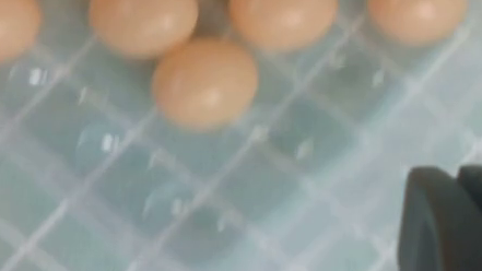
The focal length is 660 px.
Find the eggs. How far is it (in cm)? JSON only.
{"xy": [203, 84], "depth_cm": 29.5}
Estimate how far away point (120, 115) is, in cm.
33.0
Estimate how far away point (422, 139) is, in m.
0.354
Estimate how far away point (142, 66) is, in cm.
33.1
